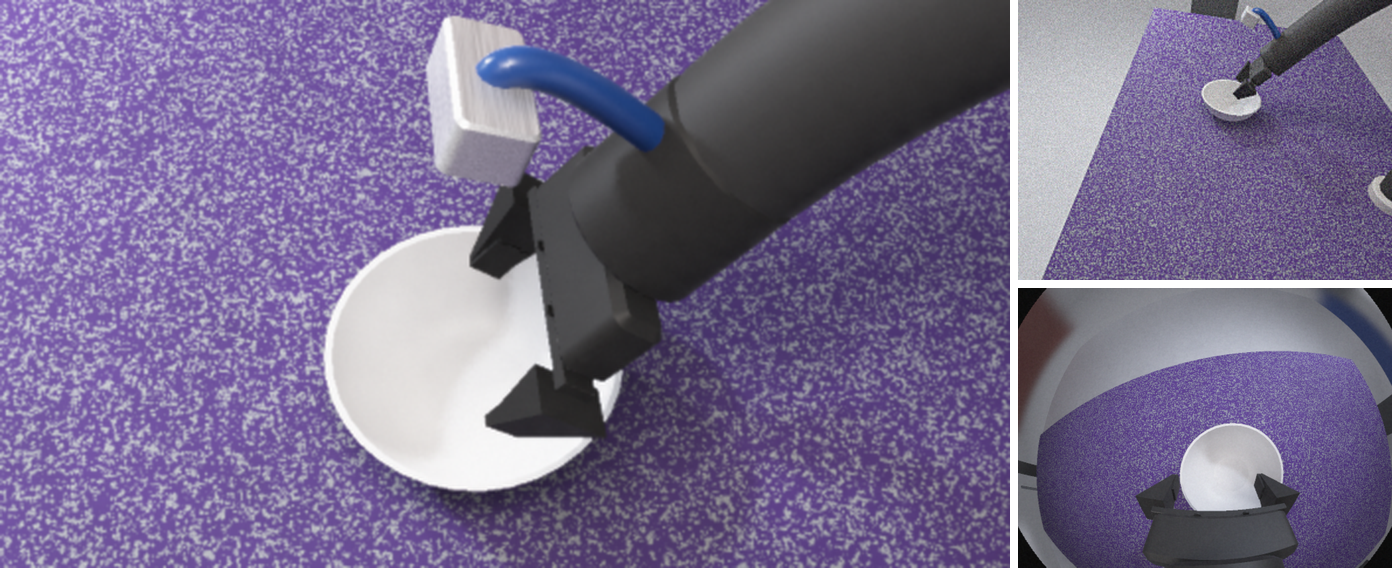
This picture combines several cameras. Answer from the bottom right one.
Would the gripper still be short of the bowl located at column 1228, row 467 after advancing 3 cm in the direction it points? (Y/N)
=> Y.
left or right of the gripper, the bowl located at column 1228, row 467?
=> Right, judging by the image.
